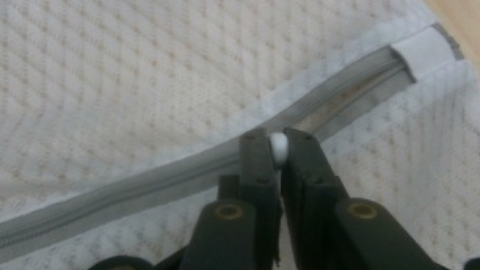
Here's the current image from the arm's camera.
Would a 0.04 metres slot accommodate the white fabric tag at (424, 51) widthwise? Yes.
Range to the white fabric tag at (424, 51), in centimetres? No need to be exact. ~13 centimetres.
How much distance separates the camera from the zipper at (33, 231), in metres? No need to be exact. ~0.11 metres.
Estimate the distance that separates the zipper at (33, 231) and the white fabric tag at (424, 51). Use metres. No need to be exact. ~0.16 metres.
